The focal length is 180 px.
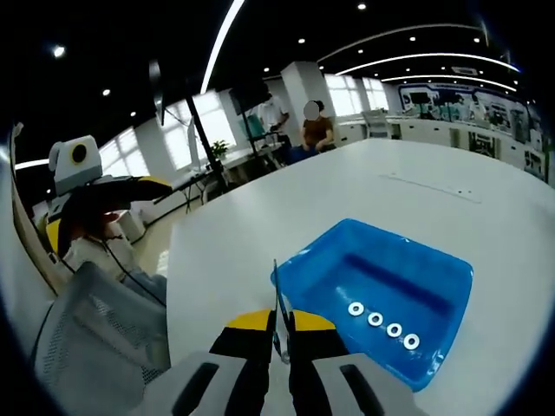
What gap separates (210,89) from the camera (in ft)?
10.614

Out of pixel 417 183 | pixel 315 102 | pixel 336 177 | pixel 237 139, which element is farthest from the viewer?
pixel 237 139

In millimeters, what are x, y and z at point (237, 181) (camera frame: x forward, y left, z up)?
(2710, 658, 610)

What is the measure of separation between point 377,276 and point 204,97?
180.82 inches

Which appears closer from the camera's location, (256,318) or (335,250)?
(256,318)

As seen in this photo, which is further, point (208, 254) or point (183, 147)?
point (183, 147)

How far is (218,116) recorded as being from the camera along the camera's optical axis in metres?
3.543

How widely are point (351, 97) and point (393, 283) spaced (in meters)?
5.813

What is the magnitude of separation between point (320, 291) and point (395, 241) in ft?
0.325

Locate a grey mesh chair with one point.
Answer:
(96, 339)

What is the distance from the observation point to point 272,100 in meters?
2.049

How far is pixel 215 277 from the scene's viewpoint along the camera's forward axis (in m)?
0.273

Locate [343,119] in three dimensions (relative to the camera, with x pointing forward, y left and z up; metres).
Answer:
(4.111, -1.694, 2.720)

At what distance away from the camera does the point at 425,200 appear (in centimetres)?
27.6

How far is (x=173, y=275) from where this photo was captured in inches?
12.13

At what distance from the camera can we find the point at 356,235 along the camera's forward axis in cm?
20.4

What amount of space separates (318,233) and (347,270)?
0.332 ft

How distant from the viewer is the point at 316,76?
2.984 meters
